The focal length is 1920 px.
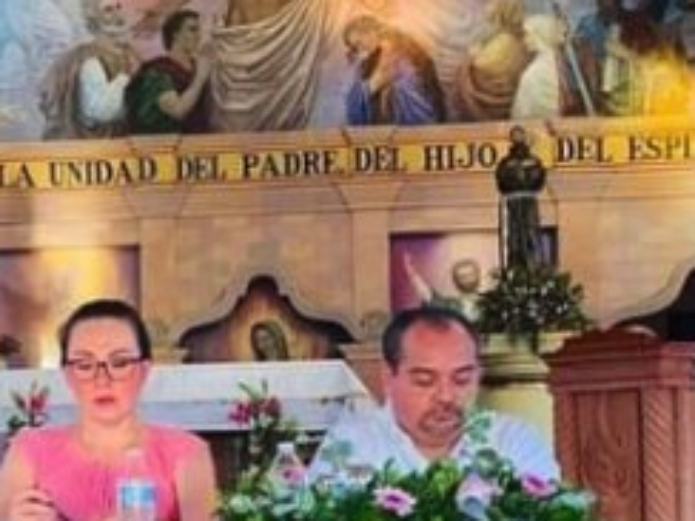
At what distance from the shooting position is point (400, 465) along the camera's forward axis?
153 inches

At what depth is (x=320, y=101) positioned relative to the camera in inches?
753

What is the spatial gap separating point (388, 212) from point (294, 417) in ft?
28.2

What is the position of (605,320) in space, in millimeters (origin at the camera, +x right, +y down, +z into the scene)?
(2466, 592, 19131)

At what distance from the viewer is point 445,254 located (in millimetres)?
19102

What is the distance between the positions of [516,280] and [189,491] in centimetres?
916

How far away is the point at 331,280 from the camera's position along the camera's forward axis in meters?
19.1

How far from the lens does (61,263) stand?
62.6 ft

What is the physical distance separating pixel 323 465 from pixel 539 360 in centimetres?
974

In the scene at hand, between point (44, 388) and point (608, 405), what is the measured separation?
2830mm

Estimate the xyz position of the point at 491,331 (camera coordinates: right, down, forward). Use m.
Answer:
(0.98, 0.50, 13.49)

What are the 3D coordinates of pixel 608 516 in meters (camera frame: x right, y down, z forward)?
(1.30, 1.29, 9.87)

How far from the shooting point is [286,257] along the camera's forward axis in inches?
753

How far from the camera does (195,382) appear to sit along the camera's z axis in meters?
10.7

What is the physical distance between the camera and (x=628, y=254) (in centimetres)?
1924

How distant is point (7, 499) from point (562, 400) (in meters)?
6.23

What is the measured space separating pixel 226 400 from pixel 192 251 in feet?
28.1

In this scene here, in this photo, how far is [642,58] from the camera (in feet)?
63.0
